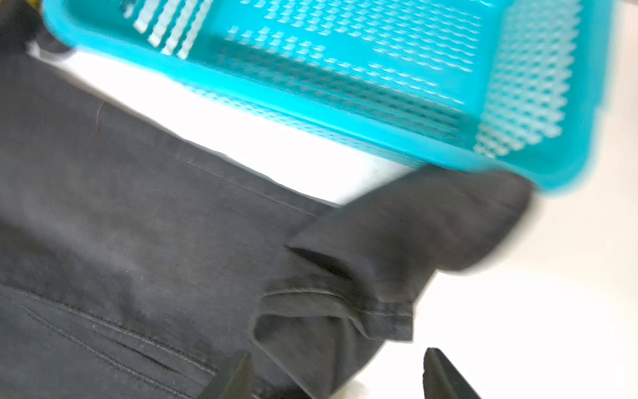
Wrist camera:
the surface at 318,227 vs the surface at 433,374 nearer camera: surface at 433,374
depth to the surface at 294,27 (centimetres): 29.7
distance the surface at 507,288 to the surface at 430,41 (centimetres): 24.2
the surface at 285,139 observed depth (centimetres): 27.0
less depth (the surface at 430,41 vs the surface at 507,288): surface at 507,288
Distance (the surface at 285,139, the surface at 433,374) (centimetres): 22.6
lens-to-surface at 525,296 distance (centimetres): 23.8
